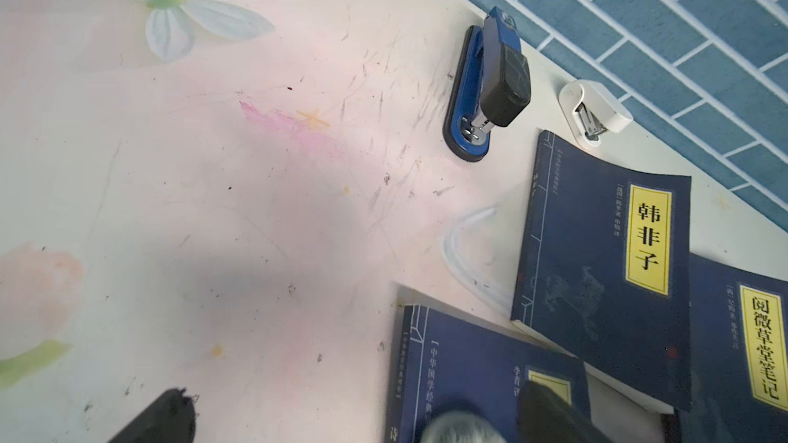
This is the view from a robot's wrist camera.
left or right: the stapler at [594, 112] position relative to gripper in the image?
Right
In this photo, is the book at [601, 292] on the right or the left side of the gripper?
Right
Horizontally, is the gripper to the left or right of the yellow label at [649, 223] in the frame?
Left
